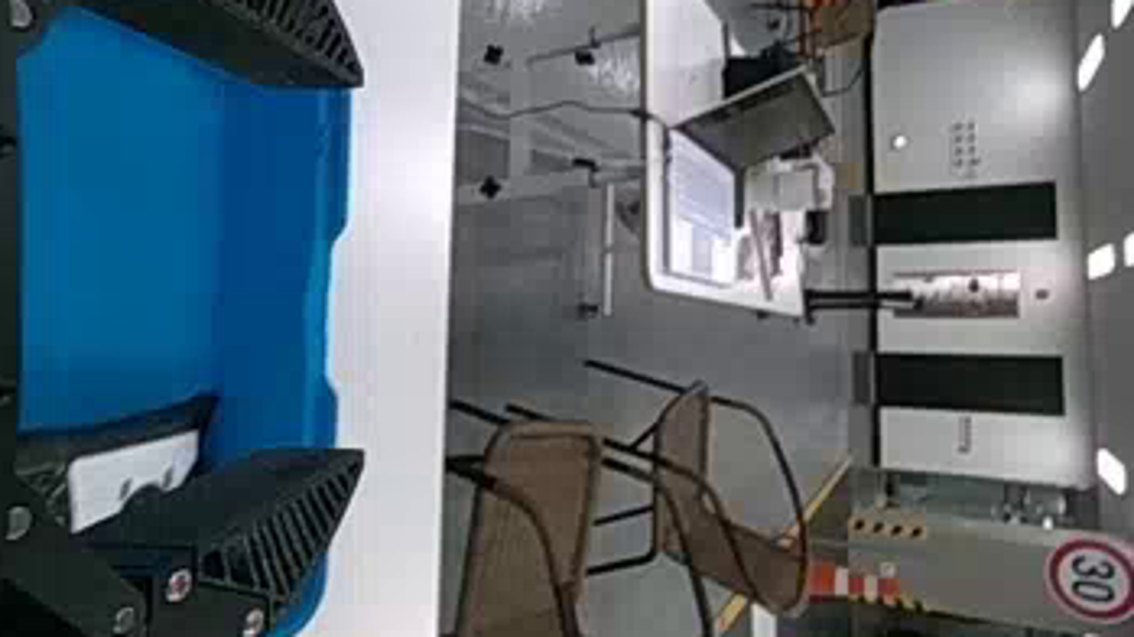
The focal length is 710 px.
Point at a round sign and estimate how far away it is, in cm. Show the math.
Position in the image: (1096, 583)
Edge pixels: (1068, 610), (1123, 555)
Size in the image = sqrt((1123 - 1068)^2 + (610 - 555)^2) = 78 px
Physical size ≈ 43.3 cm
Distance = focal length * physical size / size in the image = 710 * 43.3 / 78 = 394.1 cm
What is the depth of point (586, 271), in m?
2.42
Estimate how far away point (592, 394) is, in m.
2.42
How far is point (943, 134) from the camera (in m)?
7.40
